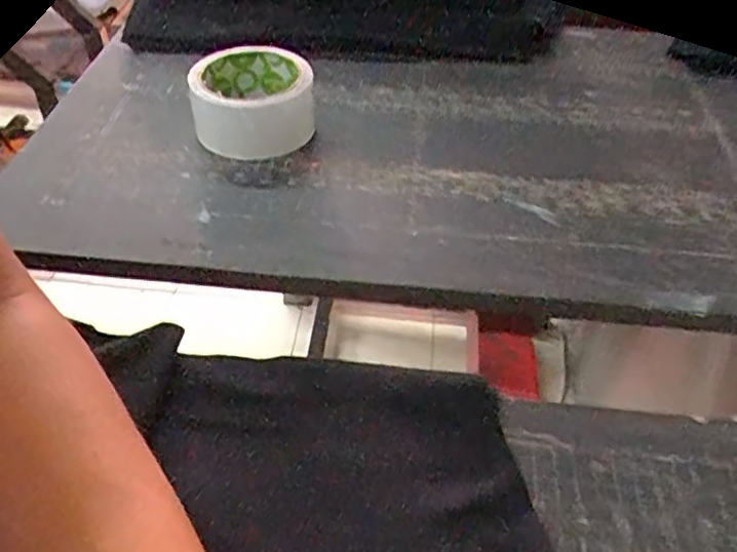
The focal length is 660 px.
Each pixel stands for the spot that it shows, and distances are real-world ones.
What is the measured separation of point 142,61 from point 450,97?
295mm

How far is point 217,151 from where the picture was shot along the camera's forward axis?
1.717ft

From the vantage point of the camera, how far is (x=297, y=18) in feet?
2.281

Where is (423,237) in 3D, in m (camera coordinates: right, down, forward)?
(0.038, -0.027, 0.461)

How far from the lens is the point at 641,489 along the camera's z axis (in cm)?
32.1

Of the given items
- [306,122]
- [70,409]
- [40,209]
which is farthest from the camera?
[306,122]

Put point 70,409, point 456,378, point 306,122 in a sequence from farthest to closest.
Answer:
point 306,122 > point 456,378 > point 70,409

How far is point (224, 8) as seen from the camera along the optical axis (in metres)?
0.738

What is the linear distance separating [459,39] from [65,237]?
412 mm

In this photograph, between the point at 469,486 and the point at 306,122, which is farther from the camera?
the point at 306,122

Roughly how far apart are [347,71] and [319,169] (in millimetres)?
158

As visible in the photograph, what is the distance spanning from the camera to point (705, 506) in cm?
31.6

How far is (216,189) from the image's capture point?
49.0cm

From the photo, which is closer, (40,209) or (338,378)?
(338,378)

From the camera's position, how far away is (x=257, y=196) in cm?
48.4

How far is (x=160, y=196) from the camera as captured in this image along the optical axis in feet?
1.585

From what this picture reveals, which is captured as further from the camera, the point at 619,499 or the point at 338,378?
the point at 338,378

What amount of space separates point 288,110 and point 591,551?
0.400 meters

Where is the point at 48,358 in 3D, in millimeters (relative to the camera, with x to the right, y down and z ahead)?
(-133, 34, 274)

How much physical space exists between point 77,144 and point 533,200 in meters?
0.364

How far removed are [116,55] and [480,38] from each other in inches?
13.98

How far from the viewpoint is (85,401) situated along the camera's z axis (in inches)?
10.66

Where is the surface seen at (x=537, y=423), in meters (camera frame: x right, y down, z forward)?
(0.090, 0.078, 0.351)
